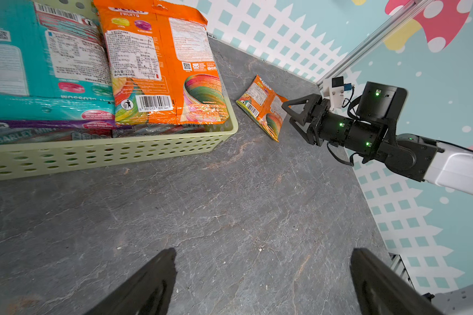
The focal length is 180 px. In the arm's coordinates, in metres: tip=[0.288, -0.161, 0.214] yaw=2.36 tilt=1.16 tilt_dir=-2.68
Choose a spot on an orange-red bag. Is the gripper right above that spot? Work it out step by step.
Orange-red bag: at (167, 88)
Going straight down, the gripper lands at: (166, 274)
Offset right in the picture ≈ -0.071 m
Offset up in the picture ≈ 0.186 m
Picture right, in the arm's axes = (cos(yaw), sin(yaw)) = (cos(2.36), sin(2.36)) = (-0.710, 0.704)
Picture up, in the arm's axes = (-sin(yaw), cos(yaw)) = (-0.704, -0.710)
Move = offset right × picture right + offset up × picture up = -0.071 × (-0.710, 0.704) + 0.186 × (-0.704, -0.710) = (-0.081, -0.182) m
Target = tip + move = (0.288, -0.161) + (-0.081, -0.182) = (0.207, -0.343) m
Length of the move = √((-0.081)² + (-0.182)²) = 0.199 m
Lined up (within 0.02 m)? 0.199 ≥ 0.02, so no
